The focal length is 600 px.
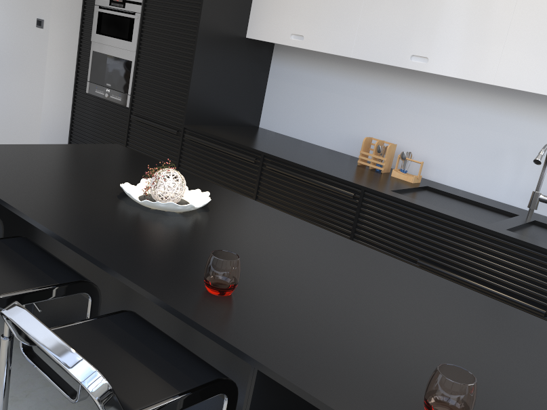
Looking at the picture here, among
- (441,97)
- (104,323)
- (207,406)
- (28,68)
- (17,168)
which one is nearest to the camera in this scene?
(104,323)

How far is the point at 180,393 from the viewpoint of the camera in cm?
133

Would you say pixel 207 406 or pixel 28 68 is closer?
pixel 207 406

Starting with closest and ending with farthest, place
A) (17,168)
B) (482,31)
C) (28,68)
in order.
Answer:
(17,168) < (482,31) < (28,68)

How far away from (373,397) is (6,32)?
16.6 ft

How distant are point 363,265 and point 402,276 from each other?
0.13 m

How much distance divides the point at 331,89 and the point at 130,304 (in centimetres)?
275

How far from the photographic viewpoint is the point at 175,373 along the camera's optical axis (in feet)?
4.59

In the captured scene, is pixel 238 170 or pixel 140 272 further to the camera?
pixel 238 170

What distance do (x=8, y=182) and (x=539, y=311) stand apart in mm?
2360

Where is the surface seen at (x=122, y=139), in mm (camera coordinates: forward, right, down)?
(4718, -1195, -520)

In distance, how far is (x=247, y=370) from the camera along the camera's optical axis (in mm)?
1772

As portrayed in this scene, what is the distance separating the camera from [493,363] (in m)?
1.52

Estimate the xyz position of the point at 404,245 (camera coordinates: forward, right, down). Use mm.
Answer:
(3246, 700, 218)

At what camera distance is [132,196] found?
218 cm

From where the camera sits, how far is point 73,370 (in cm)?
116

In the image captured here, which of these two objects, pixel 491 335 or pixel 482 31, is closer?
pixel 491 335

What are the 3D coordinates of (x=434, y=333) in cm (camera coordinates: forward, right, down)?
(163, 43, 35)

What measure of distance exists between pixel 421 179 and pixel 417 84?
0.63 meters

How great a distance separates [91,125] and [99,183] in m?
2.77

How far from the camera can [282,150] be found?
13.1ft

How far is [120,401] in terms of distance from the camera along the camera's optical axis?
4.12ft

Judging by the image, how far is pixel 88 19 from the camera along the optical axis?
4.88m
